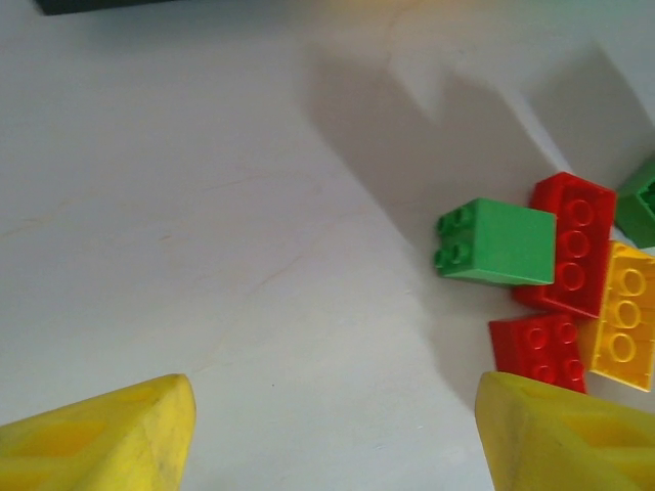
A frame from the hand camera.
Query: The surface at (344, 185) — depth?
Result: approximately 193 millimetres
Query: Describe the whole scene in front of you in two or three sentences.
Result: Several toy building bricks in green, red and yellow are grouped at the right side of a pale, lightly scuffed surface, casting long shadows. Two yellow gripper fingers reach in from the bottom corners, and part of a dark object shows at the top left edge. The middle and left of the surface are mostly empty.
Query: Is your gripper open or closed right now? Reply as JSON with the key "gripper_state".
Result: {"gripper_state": "open"}
Query: does the surface at (354, 223) exceed 500 millimetres in distance from the camera
Result: nope
Query: What depth does the camera see the green brick at (491, 240) at?
Result: approximately 168 millimetres
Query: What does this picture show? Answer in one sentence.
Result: It shows a view from your gripper, with its yellow fingers spread apart over a pale surface that has a few colourful toy bricks on the right.
